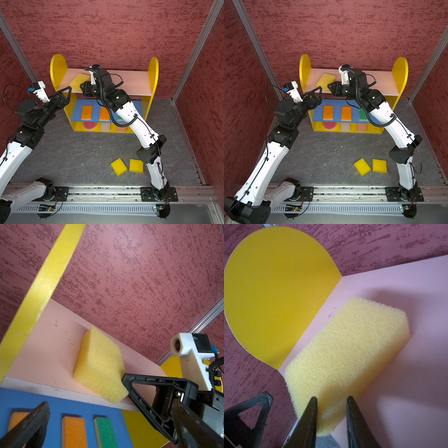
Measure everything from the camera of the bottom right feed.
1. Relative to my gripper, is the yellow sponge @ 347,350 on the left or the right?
right
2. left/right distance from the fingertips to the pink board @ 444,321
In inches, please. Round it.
4 in to the right
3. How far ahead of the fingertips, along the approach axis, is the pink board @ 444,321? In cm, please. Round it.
3 cm
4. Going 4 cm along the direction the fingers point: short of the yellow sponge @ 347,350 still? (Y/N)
N
